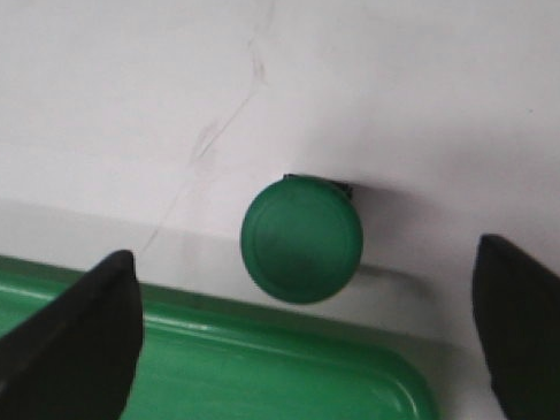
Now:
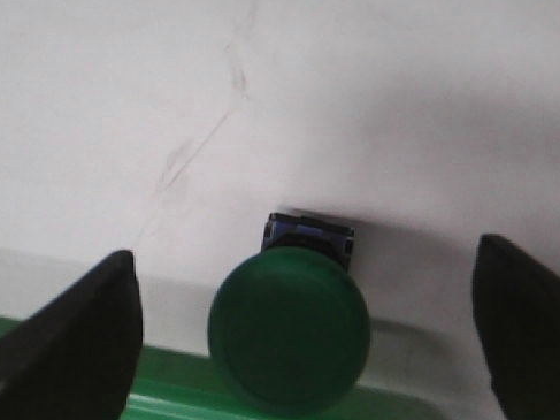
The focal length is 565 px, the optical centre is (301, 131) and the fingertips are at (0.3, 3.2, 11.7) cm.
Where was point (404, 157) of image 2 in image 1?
[394, 132]
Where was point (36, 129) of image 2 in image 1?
[89, 112]
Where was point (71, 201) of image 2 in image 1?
[119, 170]
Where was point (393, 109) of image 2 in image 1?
[386, 94]
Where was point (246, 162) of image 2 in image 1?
[264, 136]
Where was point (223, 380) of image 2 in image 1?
[253, 273]
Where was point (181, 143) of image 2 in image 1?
[210, 121]
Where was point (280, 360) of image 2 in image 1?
[294, 258]
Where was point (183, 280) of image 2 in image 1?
[211, 235]
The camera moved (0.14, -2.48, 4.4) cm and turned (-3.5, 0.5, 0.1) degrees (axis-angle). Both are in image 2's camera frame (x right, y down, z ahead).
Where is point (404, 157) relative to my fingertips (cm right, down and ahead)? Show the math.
Same point in image 1: (394, 132)
Lens distortion: small
With the camera's turn undone = (394, 132) rotated by (3.5, -0.5, -0.1) degrees = (389, 97)
Shift in y = 97 - 157 = -60 px
Pixels from centre = 97 - 131 = -34 px
Depth = (focal length * move down - pixels from centre * move ahead) / shift = (565 * (-2.48) - (-34) * 4.4) / (-60) = (-1401.2 - (-149.6)) / (-60) = -1251.6 / (-60) = 20.9 cm
Right of the camera = (x - centre x) * depth / focal length = (404 - 301) * 20.9 / 565 = 3.8 cm
Down from the camera = (y - centre y) * depth / focal length = (157 - 131) * 20.9 / 565 = 1.0 cm
From the fingertips = (right, down, depth) - fingertips = (3.8, 1.0, 20.9) - (0.3, 3.2, 11.7) = (3.5, -2.2, 9.2) cm
Would closing now pinch that exact spot? no
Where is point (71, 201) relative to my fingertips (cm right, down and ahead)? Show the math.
Same point in image 1: (119, 170)
Lens distortion: small
With the camera's turn undone = (119, 170) rotated by (3.5, -0.5, -0.1) degrees = (114, 136)
Shift in y = 136 - 201 = -65 px
Pixels from centre = 136 - 131 = 5 px
Depth = (focal length * move down - pixels from centre * move ahead) / shift = (565 * (-2.48) - 5 * 4.4) / (-65) = (-1401.2 - 22) / (-65) = -1423.2 / (-65) = 21.9 cm
Right of the camera = (x - centre x) * depth / focal length = (71 - 301) * 21.9 / 565 = -8.9 cm
Down from the camera = (y - centre y) * depth / focal length = (201 - 131) * 21.9 / 565 = 2.7 cm
From the fingertips = (right, down, depth) - fingertips = (-8.9, 2.7, 21.9) - (0.3, 3.2, 11.7) = (-9.2, -0.5, 10.2) cm
Would closing now pinch that exact spot? no
